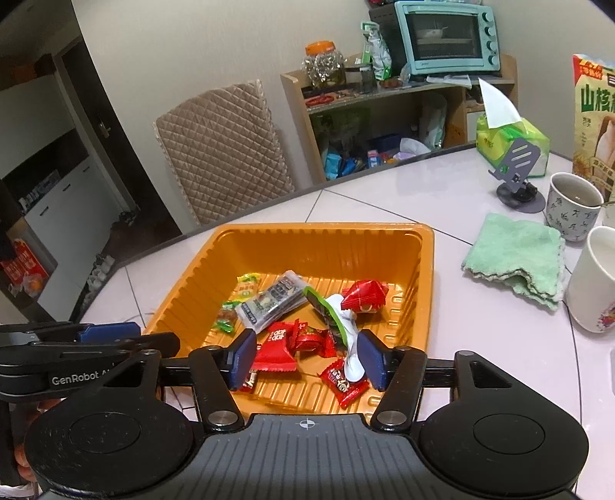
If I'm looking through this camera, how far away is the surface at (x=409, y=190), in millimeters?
Approximately 440 millimeters.
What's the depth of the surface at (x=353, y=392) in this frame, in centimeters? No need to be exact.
Its depth is about 23 centimeters.
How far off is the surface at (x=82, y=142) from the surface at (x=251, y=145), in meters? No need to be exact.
The distance is about 2.50 meters.
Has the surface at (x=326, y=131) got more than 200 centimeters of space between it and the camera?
no
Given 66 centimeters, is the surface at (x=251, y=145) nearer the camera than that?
no
